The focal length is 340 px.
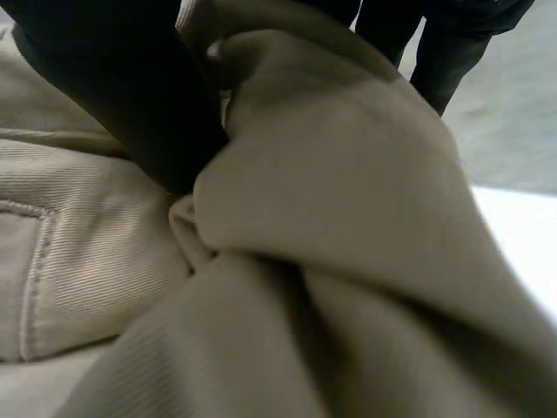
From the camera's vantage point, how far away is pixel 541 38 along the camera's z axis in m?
0.452

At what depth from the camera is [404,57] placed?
0.506 metres

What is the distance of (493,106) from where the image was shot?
49.1cm

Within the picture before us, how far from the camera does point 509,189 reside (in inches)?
20.21

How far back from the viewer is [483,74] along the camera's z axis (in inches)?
19.03

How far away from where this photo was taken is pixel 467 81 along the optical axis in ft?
1.612

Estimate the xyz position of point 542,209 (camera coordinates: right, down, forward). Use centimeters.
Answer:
(31.8, 0.4, 40.4)

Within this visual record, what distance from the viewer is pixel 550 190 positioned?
49.7 cm

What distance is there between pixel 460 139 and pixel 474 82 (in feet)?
0.271

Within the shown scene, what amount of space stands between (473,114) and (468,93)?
31mm

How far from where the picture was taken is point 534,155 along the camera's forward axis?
0.492m

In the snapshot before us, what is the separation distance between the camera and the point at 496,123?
496 millimetres

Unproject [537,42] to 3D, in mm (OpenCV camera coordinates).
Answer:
(350, -219, 455)

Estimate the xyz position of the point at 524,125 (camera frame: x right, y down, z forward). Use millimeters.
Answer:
(356, -115, 486)
